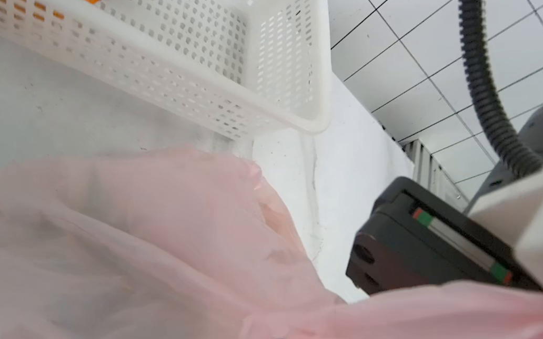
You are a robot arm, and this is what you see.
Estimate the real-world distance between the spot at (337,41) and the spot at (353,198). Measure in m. 0.27m.
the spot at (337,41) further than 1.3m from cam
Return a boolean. False
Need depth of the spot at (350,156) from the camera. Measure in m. 0.51m.
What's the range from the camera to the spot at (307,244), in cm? 40cm.
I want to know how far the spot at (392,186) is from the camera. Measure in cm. 12cm.
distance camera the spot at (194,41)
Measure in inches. 16in.
